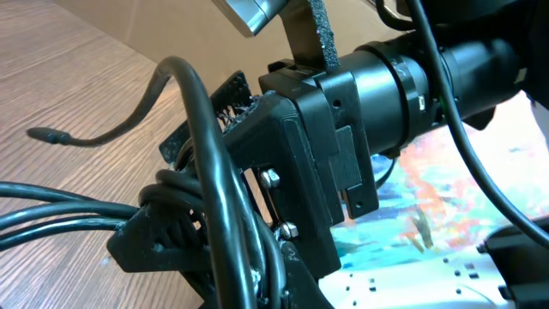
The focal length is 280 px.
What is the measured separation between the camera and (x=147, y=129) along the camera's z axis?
1.991ft

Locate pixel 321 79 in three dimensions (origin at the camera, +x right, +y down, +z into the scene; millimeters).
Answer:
(17, -28, 102)

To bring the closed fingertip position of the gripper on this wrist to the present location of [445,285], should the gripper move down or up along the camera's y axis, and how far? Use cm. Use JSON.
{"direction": "down", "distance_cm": 10.4}

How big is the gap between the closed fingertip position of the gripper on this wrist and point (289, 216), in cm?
1.4

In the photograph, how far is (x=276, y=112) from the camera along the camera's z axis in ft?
0.276

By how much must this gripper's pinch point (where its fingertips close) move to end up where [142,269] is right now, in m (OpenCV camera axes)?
(-0.048, 0.008, 0.006)

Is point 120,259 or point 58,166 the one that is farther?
point 58,166

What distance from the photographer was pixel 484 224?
0.997 m

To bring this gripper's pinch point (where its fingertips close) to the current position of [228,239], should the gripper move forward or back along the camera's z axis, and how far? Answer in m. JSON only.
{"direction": "back", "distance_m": 0.039}

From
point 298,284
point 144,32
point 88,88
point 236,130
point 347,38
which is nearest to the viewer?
point 298,284

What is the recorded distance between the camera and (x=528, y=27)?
13.8cm

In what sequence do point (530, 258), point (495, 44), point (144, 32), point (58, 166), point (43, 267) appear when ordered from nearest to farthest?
1. point (495, 44)
2. point (530, 258)
3. point (43, 267)
4. point (58, 166)
5. point (144, 32)

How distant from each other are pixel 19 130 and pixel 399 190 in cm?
100.5

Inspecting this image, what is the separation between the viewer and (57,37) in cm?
63.9

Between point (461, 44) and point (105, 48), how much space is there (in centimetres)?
80.1

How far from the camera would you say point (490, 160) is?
32.04 inches

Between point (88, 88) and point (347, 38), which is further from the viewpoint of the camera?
point (347, 38)

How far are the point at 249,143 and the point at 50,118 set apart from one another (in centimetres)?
57.9

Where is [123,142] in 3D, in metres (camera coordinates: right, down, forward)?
(-0.301, -0.024, 0.551)

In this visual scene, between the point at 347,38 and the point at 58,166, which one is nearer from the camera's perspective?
the point at 58,166

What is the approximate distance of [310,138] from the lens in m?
0.091

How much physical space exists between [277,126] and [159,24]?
77.0cm

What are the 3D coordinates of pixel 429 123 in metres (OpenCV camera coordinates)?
(0.078, -0.016, 0.140)

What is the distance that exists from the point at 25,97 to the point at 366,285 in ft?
2.104

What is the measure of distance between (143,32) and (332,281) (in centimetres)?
74.5

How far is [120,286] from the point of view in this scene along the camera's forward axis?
39.2 cm

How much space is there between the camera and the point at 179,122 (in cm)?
67.5
